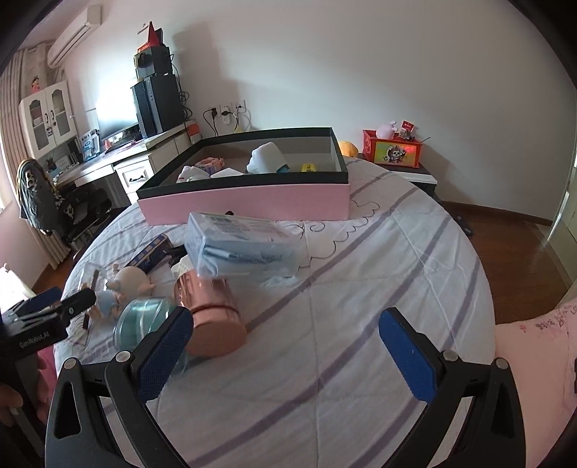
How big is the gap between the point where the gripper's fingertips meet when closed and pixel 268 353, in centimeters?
4.2

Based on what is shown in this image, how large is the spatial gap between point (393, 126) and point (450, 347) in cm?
130.8

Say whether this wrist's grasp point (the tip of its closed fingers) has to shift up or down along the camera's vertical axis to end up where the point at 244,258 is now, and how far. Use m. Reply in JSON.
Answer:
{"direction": "up", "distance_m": 0.027}

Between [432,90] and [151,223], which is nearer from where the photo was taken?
[151,223]

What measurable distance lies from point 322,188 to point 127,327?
21.9 centimetres

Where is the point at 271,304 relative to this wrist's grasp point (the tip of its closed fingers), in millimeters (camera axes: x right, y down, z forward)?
(-11, 10, 45)

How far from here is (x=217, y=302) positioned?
0.445 ft

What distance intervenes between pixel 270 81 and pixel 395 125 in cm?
82.0

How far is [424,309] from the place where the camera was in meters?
0.149

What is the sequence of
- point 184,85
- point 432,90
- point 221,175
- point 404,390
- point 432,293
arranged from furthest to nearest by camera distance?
point 184,85
point 432,90
point 221,175
point 432,293
point 404,390

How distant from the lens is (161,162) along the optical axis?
3.313 ft

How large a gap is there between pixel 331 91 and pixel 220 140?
3.430ft

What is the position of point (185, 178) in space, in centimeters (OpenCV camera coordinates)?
(-14.2, -9.9, 28.9)

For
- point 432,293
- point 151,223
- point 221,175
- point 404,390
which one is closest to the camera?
point 404,390

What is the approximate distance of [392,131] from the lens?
1044mm

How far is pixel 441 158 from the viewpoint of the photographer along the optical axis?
120.5 centimetres

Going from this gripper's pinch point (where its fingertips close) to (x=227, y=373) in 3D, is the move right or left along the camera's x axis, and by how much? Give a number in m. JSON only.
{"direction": "left", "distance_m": 0.041}

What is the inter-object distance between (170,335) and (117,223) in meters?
0.338

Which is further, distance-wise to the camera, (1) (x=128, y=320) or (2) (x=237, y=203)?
(2) (x=237, y=203)

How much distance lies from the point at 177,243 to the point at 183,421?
0.645 feet

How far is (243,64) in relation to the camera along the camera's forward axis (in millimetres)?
1001

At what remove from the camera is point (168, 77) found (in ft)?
3.034

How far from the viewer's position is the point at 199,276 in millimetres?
148

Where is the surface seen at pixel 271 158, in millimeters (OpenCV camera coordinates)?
(-20, -131, 311)

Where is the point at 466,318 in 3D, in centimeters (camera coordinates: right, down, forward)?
(15.3, 6.0, 13.2)

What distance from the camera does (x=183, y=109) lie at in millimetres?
1185

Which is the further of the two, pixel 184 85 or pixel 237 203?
pixel 184 85
